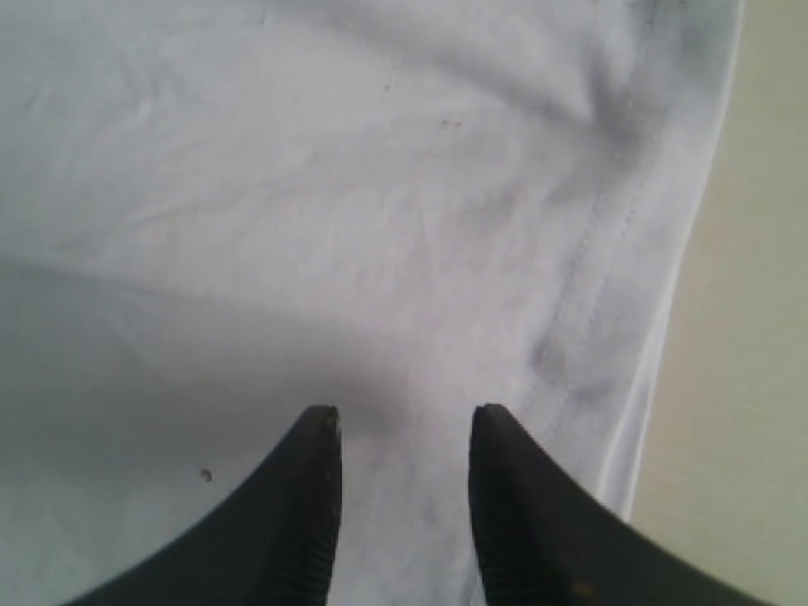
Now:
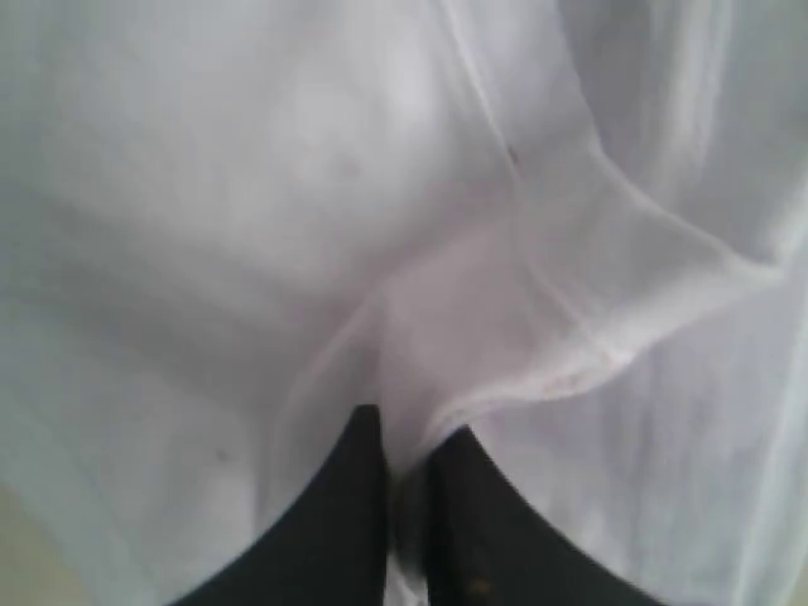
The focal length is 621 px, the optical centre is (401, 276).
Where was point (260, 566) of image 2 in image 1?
on the gripper
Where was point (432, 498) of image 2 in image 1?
on the gripper
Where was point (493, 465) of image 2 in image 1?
on the gripper
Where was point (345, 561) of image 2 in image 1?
on the gripper
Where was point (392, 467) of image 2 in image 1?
on the gripper
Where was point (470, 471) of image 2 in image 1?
on the gripper
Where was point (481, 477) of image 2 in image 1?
on the gripper
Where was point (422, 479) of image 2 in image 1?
on the gripper
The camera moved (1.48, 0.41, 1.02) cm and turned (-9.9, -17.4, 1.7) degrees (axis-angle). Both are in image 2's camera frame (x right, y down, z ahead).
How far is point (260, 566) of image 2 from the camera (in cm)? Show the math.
In image 1: it moves with the camera, so can't triangulate
Depth by eye ≈ 6.8 cm
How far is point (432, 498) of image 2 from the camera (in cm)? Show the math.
In image 1: it moves with the camera, so can't triangulate
Depth by eye ≈ 8.7 cm
